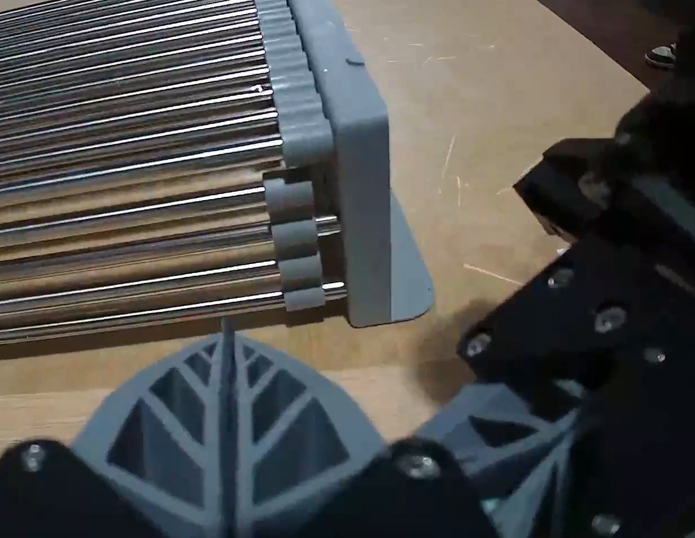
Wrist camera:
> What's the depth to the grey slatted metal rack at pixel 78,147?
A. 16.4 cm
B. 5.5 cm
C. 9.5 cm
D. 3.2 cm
A
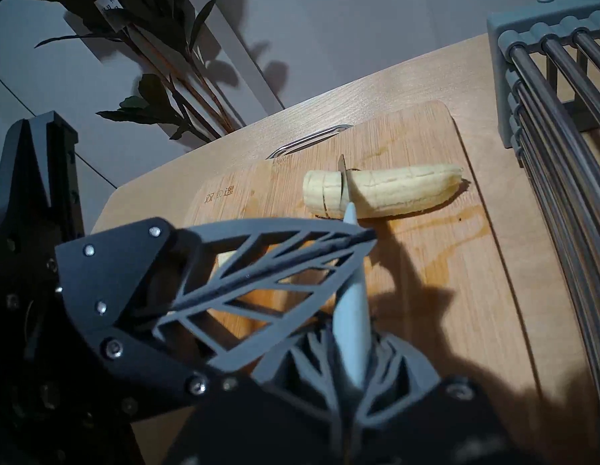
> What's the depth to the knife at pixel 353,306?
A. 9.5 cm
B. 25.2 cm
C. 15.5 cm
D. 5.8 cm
A
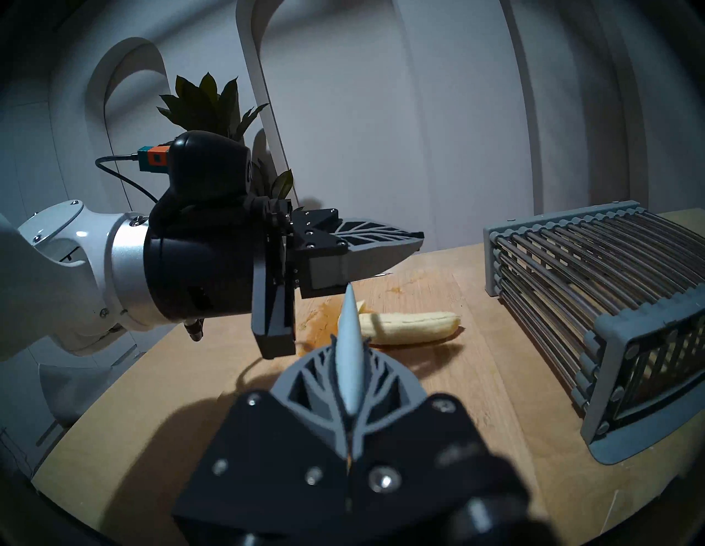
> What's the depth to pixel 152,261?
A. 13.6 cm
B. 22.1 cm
A
